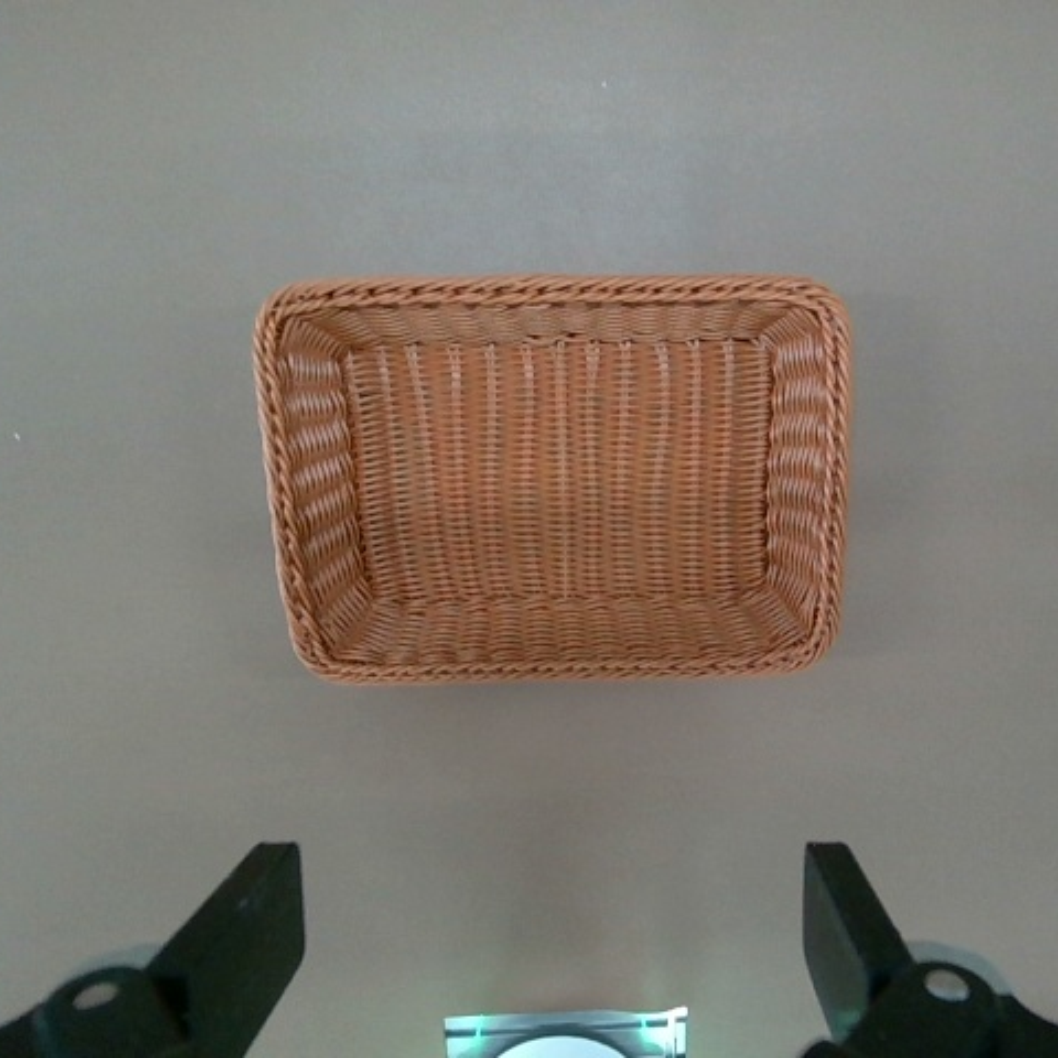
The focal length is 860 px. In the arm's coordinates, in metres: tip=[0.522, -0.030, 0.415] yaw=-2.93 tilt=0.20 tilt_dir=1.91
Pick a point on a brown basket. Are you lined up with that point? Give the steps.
Brown basket: at (541, 474)
Going straight down, the gripper lands at: (576, 457)
Gap right in the image: about -0.024 m
Gap up in the image: about -0.011 m
Image right, in the arm's axes = (cos(yaw), sin(yaw)) = (cos(-2.93), sin(-2.93)) = (-0.978, -0.210)
Image up, in the arm's axes = (-sin(yaw), cos(yaw)) = (0.210, -0.978)
Move = gap right * image right + gap up * image up = -0.024 * (-0.978, -0.210) + (-0.011) * (0.210, -0.978) = (0.021, 0.016) m
New position = tip + move = (0.522, -0.030) + (0.021, 0.016) = (0.543, -0.014) m
Length of the move = sqrt(0.021^2 + 0.016^2) = 0.026 m
Lined up (within 0.02 m)? 0.026 >= 0.02, so no
